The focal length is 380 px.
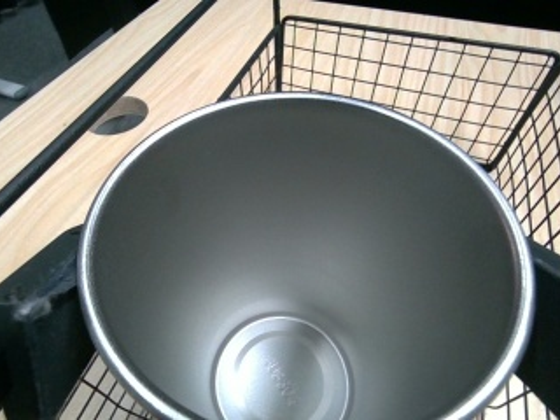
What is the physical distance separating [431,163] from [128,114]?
26.9 cm

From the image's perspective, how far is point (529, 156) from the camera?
0.262 m

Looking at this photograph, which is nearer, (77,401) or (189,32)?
(77,401)

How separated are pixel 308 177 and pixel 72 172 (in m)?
0.216

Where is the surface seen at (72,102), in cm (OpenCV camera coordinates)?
(-17.6, -9.1, 30.6)

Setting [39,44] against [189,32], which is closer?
[189,32]

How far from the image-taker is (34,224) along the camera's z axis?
0.731ft

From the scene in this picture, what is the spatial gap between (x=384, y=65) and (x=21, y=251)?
313 mm

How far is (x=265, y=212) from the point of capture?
4.26 inches

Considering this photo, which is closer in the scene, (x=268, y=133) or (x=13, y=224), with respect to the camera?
(x=268, y=133)

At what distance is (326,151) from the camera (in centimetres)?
9.6

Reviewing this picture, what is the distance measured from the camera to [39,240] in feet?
0.704

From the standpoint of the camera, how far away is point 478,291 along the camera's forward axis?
2.93 inches

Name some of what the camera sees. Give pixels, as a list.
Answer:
- cup [301,254]
- basket [422,79]

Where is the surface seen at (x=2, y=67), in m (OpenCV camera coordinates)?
(-1.220, -0.628, 1.560)

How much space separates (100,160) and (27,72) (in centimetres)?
168.3

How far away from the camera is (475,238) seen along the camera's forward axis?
0.077 metres

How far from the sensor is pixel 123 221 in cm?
7.5
